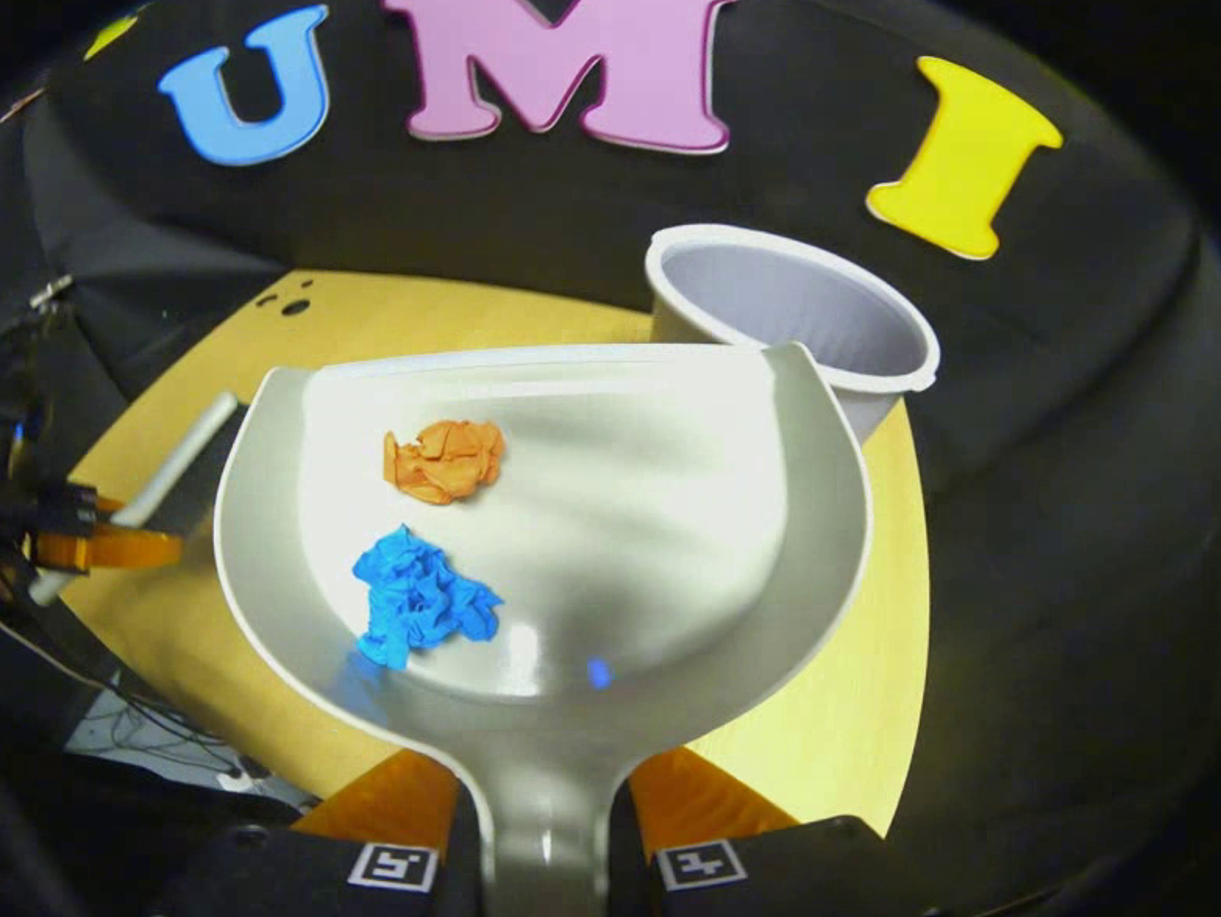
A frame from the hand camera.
Toward the blue paper wad @ <420, 599>, the orange paper wad @ <444, 461> must move in the image in this vertical direction: down.
If the dustpan were picked up and set down at the orange paper wad @ <444, 461>, it would have traveled across the image to the left.
The photo shows the blue paper wad @ <420, 599>, relative to the dustpan, on the left.
